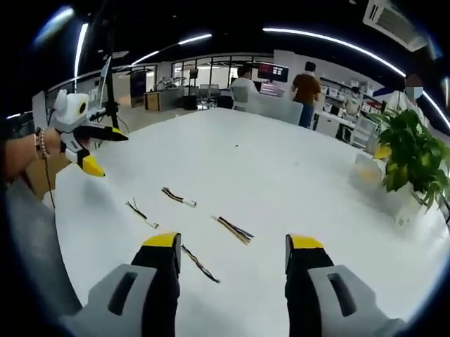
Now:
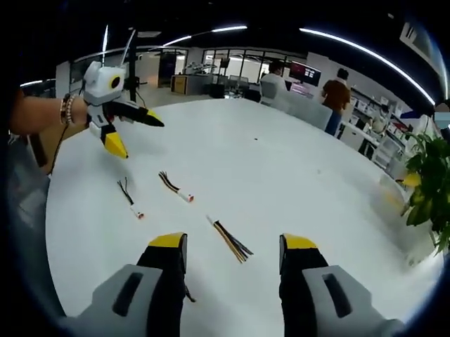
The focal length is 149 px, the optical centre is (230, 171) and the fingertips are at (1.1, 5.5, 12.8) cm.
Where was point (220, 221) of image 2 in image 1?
[222, 216]
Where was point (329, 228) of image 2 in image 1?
[317, 210]
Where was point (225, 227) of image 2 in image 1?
[227, 220]
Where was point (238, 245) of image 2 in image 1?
[241, 232]
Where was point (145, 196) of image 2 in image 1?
[155, 210]
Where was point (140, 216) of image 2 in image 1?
[156, 226]
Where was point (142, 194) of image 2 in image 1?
[152, 209]
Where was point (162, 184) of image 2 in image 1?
[167, 197]
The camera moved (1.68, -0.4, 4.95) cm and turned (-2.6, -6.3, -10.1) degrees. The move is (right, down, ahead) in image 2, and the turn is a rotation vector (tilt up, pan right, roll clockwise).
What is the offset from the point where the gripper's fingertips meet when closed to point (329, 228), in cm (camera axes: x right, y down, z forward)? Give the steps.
Match in image 1: (317, 210)
Lens distortion: too large to triangulate
Estimated depth ≈ 21.2 cm
Right of the camera ≈ 17.9 cm
Down from the camera ≈ 10.4 cm
From the fingertips = (right, down, depth) − fingertips = (17.9, 10.4, 21.2) − (1.1, 5.5, 12.8) = (16.8, 4.9, 8.4) cm
Between the fingers? no
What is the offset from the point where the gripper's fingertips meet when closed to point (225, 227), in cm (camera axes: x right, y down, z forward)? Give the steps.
Match in image 1: (227, 220)
Lens distortion: small
Corrected for the turn = (227, 220) rotated by (2.6, 6.3, 10.1) degrees = (235, 213)
Shift in y = 213 − 227 = -14 px
Pixels from centre = 213 − 171 = 42 px
Depth = (focal length × move down − pixels from centre × move ahead) ÷ shift = (149 × (-0.4) − 42 × 4.95) ÷ (-14) = (-59.6 − 207.9) ÷ (-14) = -267.5 ÷ (-14) = 19.1 cm
Right of the camera ≈ -0.7 cm
Down from the camera ≈ 7.5 cm
From the fingertips = (right, down, depth) − fingertips = (-0.7, 7.5, 19.1) − (1.1, 5.5, 12.8) = (-1.8, 2.0, 6.3) cm
Between the fingers? no
